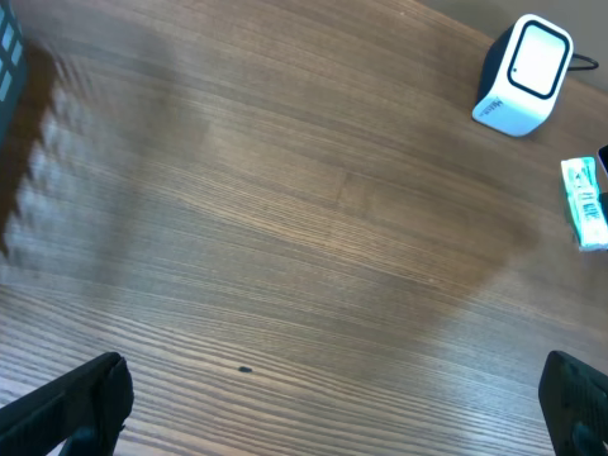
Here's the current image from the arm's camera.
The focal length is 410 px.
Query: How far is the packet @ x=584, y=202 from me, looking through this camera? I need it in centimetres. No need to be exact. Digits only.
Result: 35
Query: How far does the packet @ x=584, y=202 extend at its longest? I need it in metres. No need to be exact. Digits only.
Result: 0.08
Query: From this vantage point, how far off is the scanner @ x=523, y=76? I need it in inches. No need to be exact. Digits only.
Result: 20
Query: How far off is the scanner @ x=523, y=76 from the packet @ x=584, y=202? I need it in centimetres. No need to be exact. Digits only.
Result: 23
